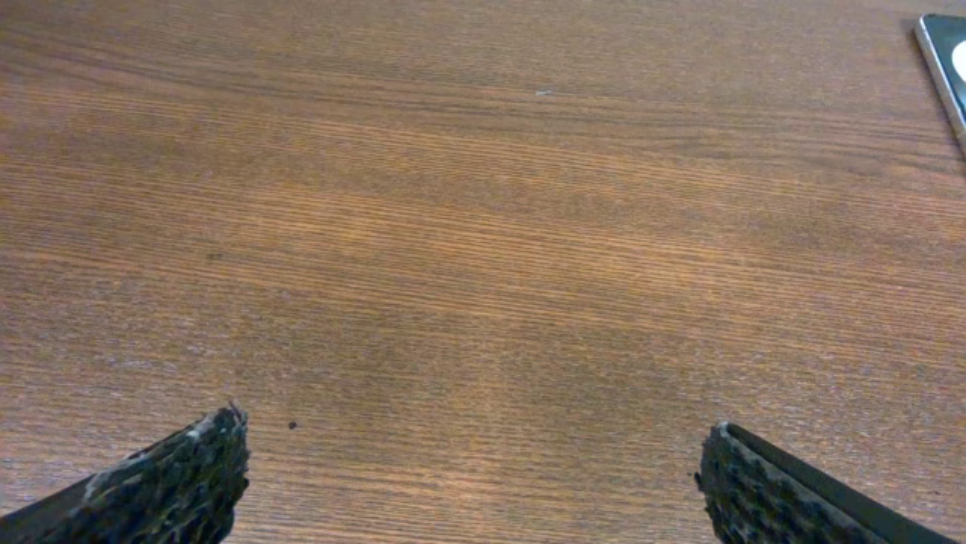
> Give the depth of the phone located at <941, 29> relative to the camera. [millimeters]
297 millimeters or so.
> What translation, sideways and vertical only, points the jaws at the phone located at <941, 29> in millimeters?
Just 279 millimeters to the right and 74 millimeters up.
